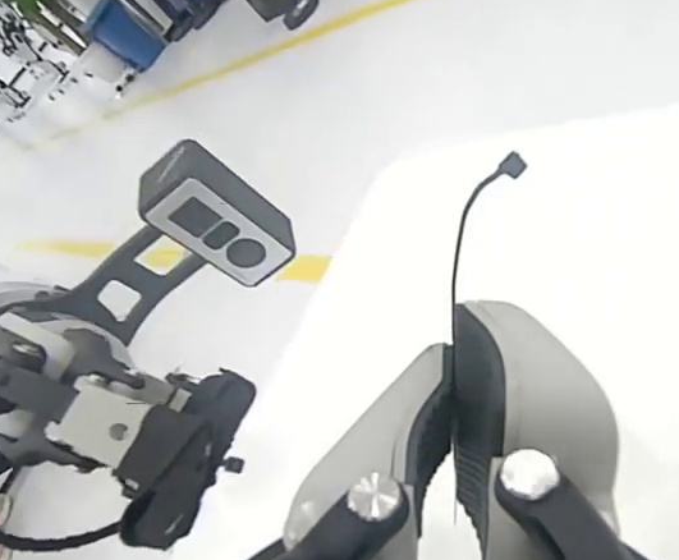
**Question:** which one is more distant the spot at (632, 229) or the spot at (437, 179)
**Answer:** The spot at (437, 179)

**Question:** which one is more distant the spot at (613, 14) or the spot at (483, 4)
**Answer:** The spot at (483, 4)

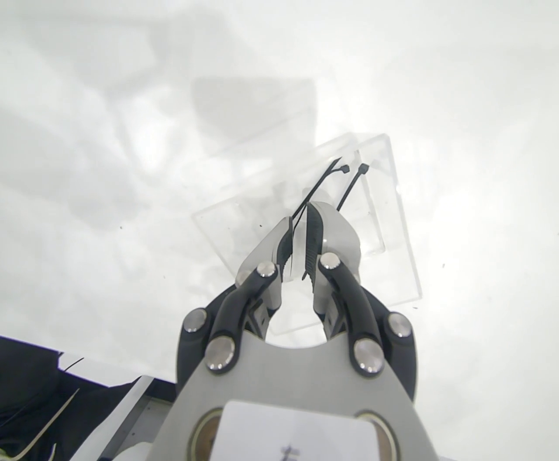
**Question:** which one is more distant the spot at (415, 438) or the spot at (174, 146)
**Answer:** The spot at (174, 146)

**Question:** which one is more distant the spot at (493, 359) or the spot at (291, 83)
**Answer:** The spot at (493, 359)

